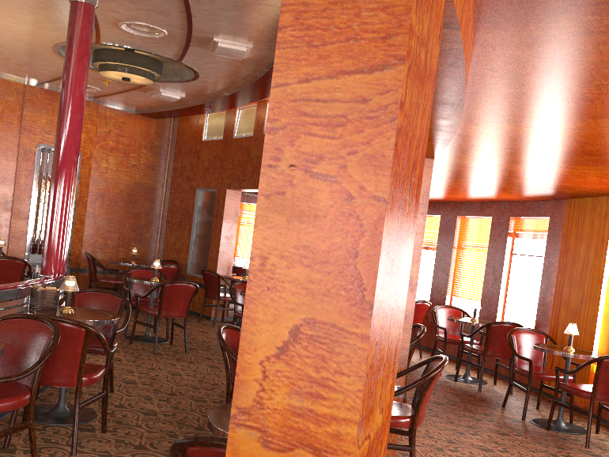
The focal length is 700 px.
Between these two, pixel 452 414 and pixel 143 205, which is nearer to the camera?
pixel 452 414

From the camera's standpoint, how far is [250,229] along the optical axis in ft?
37.3

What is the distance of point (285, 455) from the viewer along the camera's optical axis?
4.46 feet

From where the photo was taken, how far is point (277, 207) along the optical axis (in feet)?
4.58

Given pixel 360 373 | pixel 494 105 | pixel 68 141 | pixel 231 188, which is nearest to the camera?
pixel 360 373

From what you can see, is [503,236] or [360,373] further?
[503,236]

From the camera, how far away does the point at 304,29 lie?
1398mm

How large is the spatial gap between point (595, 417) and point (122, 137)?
8.33m

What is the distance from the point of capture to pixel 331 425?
52.4 inches

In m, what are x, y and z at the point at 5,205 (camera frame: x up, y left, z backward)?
(0.32, 4.33, -10.27)

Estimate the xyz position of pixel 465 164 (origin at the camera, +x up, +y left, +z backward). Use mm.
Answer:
(556, -1412, -6171)

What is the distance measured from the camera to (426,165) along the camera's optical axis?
15.2 ft

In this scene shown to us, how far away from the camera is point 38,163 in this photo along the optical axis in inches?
413

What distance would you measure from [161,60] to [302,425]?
812 cm

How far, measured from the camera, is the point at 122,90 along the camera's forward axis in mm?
10134

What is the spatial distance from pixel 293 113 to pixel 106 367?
355 cm

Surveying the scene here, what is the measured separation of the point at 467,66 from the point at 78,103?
4.31 m

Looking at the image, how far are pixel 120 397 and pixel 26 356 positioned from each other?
1818 millimetres

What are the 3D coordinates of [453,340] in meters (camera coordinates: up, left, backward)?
(-1.36, -1.81, -8.44)

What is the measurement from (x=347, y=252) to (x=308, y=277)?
9 centimetres

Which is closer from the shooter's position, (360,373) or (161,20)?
(360,373)

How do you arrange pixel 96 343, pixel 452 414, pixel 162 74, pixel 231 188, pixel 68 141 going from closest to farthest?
pixel 96 343
pixel 68 141
pixel 452 414
pixel 162 74
pixel 231 188

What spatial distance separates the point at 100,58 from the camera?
26.3 feet
